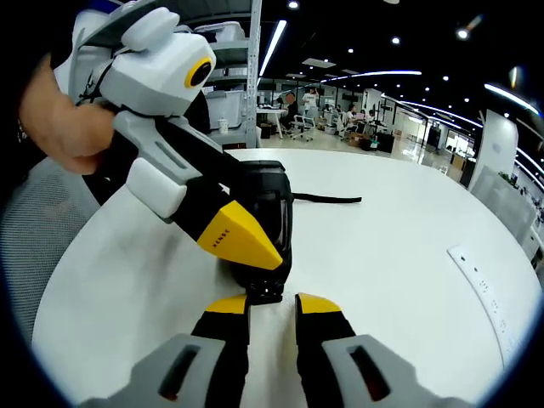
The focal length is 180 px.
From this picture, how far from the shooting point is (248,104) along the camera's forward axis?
0.816m

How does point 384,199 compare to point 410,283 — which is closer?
point 410,283

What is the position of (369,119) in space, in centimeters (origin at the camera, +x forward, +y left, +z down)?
(415.2, -269.2, -261.2)

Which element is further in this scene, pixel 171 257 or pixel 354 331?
pixel 171 257

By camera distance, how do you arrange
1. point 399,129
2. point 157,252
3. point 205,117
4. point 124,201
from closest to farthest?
point 157,252 → point 124,201 → point 205,117 → point 399,129

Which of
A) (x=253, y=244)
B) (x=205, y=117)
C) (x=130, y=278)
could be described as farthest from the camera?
(x=205, y=117)

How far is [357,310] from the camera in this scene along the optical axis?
0.393 ft

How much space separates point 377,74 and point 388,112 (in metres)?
1.278

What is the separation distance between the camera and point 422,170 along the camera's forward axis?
507 mm

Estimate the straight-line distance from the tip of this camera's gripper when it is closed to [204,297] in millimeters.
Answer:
63

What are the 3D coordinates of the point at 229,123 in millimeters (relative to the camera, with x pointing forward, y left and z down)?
(1033, 297, -560)

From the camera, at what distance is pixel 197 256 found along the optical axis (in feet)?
0.535

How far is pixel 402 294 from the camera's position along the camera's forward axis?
126 millimetres

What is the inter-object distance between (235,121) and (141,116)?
1092 mm

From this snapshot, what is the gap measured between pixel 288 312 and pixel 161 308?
0.345 feet

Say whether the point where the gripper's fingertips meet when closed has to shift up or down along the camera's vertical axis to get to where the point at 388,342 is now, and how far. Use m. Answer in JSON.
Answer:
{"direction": "down", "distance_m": 0.042}

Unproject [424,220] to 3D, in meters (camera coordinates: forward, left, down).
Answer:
(0.230, -0.257, 0.017)

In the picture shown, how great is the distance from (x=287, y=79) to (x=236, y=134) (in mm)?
5711

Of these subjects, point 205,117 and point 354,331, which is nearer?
point 354,331

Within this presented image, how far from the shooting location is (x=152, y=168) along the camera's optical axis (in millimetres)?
69

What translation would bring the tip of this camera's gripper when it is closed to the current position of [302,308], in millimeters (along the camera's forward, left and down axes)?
(-37, -11, -8)

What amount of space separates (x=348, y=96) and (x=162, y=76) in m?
6.618

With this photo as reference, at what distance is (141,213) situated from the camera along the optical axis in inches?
8.44

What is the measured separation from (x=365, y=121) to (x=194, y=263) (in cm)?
540.0

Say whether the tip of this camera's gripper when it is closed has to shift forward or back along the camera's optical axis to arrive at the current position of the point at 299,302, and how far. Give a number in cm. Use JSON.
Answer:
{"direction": "back", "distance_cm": 2.9}

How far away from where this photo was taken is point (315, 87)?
4.993 metres

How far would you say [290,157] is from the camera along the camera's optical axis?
43.6 centimetres
